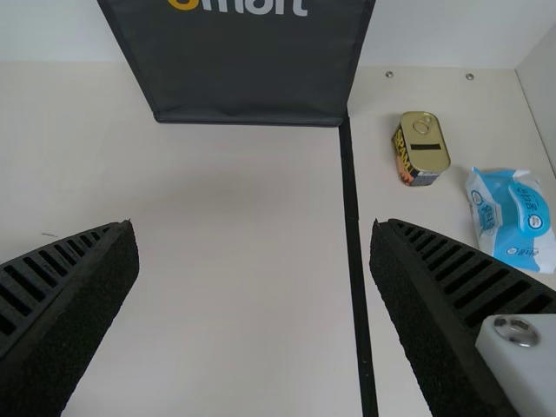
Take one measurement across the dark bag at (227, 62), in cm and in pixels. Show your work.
Actual size ~ 29.6 cm
Edge pixels: (129, 62), (357, 62)
Size in the image = 357 - 129 = 228 px
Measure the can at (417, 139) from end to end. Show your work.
Actual size ~ 10.8 cm
Edge pixels: (411, 112), (428, 184)
Size in the image = sqrt((428 - 411)**2 + (184 - 112)**2) = 74 px
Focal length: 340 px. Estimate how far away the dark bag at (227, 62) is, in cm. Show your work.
Distance = focal length * actual size / size in the image = 340 * 29.6 / 228 = 44.1 cm
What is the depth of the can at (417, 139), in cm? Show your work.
Distance = focal length * actual size / size in the image = 340 * 10.8 / 74 = 49.6 cm
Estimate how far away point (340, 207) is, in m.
0.48
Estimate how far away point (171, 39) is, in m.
0.41
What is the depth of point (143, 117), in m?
0.55
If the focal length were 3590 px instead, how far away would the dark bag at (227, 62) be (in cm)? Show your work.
Distance = focal length * actual size / size in the image = 3590 * 29.6 / 228 = 466.1 cm
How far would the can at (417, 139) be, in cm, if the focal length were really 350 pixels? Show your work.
Distance = focal length * actual size / size in the image = 350 * 10.8 / 74 = 51.1 cm
